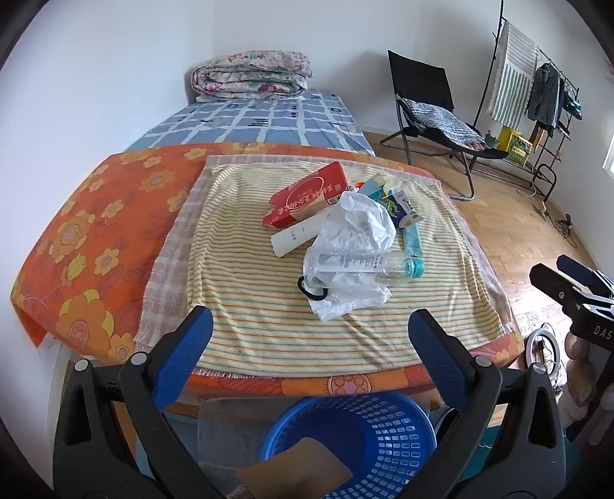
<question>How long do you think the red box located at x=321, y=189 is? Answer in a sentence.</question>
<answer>The length of the red box located at x=321, y=189 is about 0.152 m.</answer>
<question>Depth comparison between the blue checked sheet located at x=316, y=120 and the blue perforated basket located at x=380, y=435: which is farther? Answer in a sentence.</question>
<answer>Depth comparison of the blue checked sheet located at x=316, y=120 and the blue perforated basket located at x=380, y=435: the farther is the blue checked sheet.</answer>
